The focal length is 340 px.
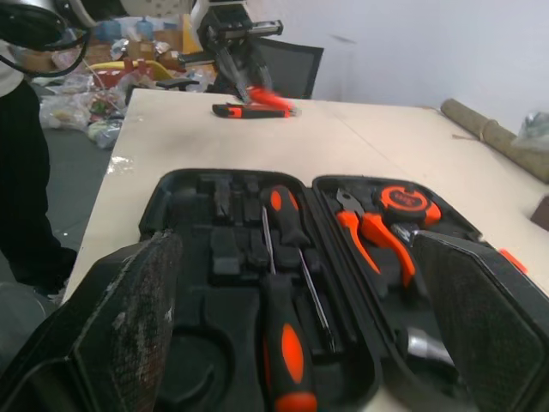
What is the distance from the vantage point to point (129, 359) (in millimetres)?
60

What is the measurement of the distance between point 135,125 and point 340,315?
0.423 m

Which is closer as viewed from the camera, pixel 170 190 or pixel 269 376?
pixel 269 376

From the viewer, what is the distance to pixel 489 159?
57.2 cm

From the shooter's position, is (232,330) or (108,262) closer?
(108,262)

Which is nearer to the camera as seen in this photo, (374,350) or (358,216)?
(374,350)

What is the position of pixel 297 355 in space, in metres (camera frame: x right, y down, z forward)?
(0.013, 0.081, 0.183)

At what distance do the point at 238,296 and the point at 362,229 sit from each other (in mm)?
144

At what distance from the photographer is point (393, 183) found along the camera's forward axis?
14.70 inches

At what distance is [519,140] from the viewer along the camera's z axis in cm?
56.2

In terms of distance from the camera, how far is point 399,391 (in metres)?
0.184

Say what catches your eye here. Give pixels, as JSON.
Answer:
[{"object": "orange-and-black utility knife", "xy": [248, 111]}]

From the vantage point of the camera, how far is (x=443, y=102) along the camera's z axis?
0.787 m

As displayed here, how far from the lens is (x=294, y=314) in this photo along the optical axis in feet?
0.694

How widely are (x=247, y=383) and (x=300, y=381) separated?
2.7 centimetres

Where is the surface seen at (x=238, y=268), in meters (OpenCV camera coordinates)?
(-0.026, 0.044, 0.243)

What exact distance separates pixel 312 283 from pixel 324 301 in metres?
0.016

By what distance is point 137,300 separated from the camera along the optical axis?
64mm
